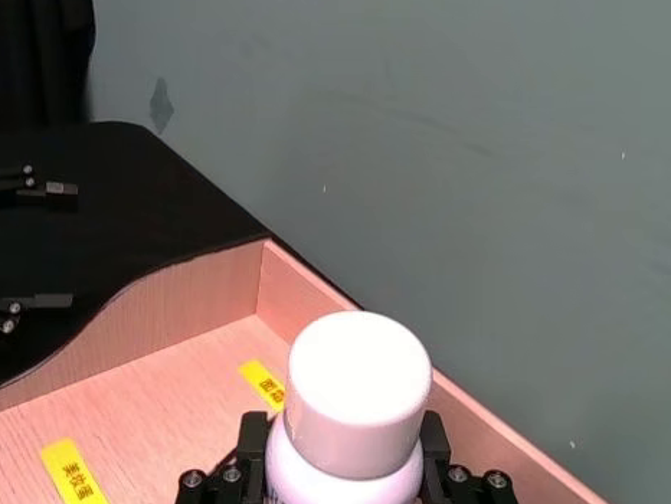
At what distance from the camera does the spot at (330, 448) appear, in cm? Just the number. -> 12.8
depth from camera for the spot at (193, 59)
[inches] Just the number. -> 26.1
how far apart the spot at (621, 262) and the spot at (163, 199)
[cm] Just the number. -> 47.2
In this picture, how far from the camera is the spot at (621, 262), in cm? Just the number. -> 34.3
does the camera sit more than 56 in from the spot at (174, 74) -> No.
